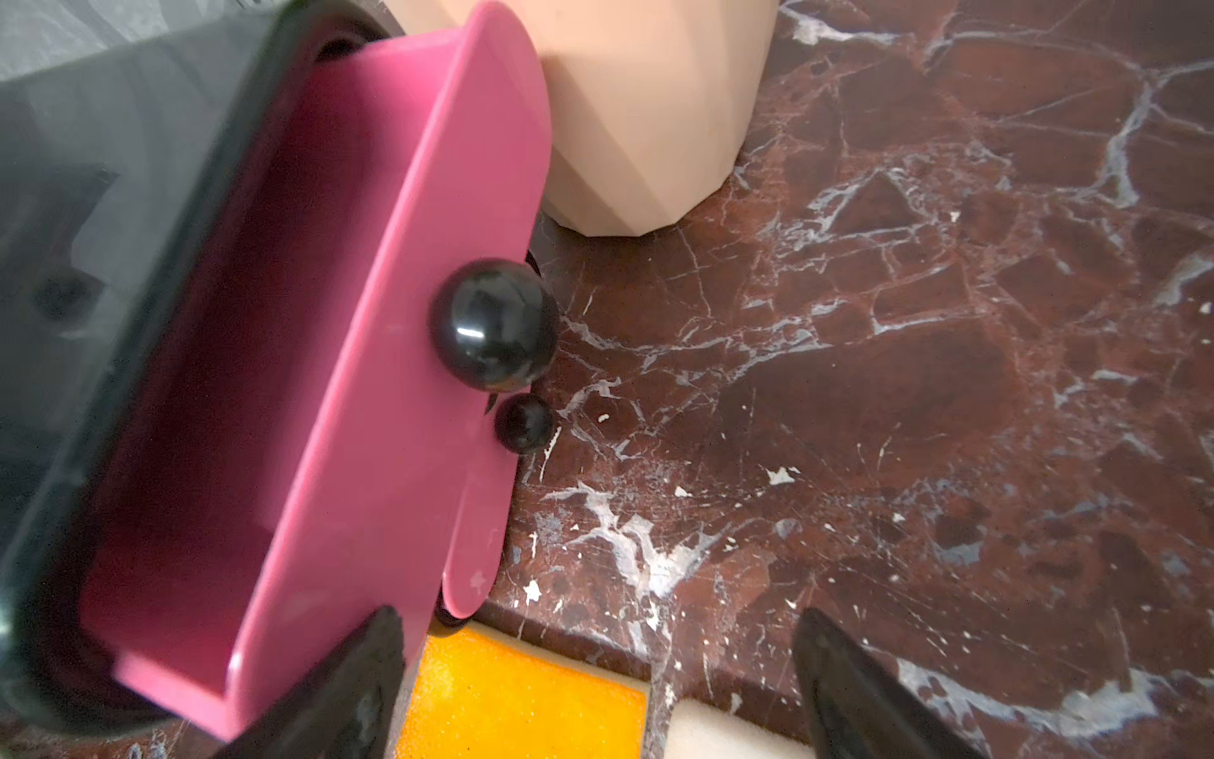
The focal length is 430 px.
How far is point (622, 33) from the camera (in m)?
0.15
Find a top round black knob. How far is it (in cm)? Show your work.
Pixel: (495, 320)
Edge pixels: (429, 325), (557, 325)
Size in the image = 557 - 429 = 128 px
True size ≈ 3.1 cm
Depth = focal length * true size / size in the image = 430 * 3.1 / 128 = 10.4 cm
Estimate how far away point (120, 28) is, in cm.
48.6
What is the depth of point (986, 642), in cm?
17.6
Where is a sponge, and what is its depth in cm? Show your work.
Pixel: (503, 699)
Edge pixels: (413, 691), (648, 691)
Size in the image = 648 - 413 = 235 px
True size ≈ 11.7 cm
Depth = focal length * true size / size in the image = 430 * 11.7 / 235 = 21.4 cm
